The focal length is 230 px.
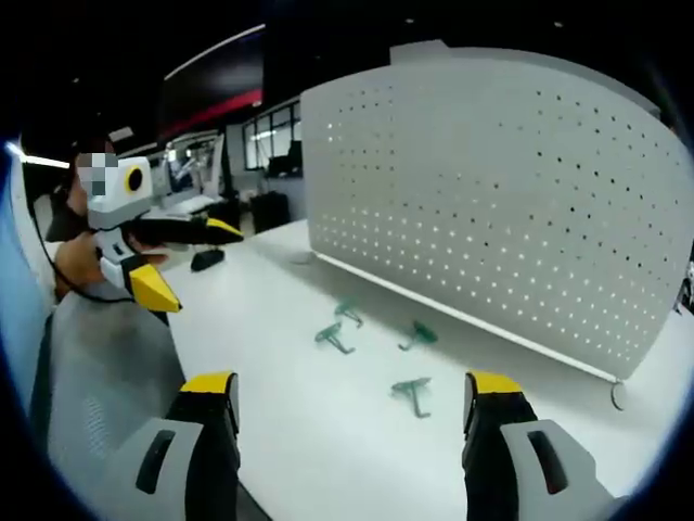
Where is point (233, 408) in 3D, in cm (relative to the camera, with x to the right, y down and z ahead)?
(-5.4, 6.4, 8.1)

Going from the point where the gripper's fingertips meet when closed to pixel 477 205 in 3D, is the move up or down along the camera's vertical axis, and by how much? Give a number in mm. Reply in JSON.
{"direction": "up", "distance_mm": 134}

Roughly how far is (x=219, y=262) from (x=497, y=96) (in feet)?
2.099

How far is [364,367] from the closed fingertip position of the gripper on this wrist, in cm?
14.6

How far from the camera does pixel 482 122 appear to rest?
20.1 cm

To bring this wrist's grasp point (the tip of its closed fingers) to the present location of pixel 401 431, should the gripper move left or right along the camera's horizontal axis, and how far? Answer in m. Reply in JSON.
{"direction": "right", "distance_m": 0.039}

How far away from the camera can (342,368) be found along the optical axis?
10.15 inches

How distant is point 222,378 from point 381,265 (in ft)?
1.119

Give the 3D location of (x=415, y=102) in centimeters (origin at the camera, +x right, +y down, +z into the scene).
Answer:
(8.8, -22.5, 24.4)

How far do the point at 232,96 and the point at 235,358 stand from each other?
2.589 ft

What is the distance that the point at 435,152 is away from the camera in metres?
0.262

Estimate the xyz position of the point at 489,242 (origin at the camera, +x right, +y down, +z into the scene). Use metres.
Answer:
(0.179, -0.033, 0.258)

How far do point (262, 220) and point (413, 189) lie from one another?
2715 mm

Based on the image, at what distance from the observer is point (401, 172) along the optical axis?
308 mm

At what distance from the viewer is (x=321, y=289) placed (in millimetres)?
411

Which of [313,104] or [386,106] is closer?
[386,106]

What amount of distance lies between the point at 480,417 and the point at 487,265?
25.3 cm

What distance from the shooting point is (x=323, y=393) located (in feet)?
0.741

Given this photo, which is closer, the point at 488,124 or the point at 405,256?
the point at 488,124

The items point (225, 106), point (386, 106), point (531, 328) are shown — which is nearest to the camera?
point (531, 328)

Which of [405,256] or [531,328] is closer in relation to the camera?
[531,328]

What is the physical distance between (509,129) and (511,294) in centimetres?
21.3

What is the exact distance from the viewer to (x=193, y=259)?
1.547 feet

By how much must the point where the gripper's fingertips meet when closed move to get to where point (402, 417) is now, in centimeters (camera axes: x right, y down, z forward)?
(4.2, 9.8, 6.8)

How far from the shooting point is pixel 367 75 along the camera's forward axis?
266 millimetres

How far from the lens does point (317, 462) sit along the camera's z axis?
15.2cm

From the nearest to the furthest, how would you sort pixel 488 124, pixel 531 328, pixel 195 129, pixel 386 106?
pixel 488 124, pixel 531 328, pixel 386 106, pixel 195 129
